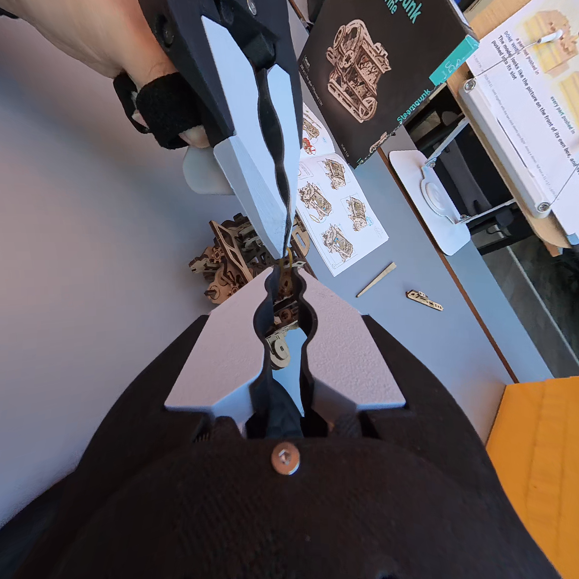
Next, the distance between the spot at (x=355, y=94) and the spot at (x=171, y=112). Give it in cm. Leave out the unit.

32.1

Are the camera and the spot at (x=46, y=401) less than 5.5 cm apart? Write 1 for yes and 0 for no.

0

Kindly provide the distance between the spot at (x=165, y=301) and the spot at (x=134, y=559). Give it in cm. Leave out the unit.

16.1

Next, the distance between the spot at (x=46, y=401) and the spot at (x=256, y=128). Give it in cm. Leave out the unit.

18.2

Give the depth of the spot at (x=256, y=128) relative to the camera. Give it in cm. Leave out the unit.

11.4

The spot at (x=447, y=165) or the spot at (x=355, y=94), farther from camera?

spot at (x=447, y=165)

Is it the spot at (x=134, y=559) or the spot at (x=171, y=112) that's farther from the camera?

spot at (x=171, y=112)

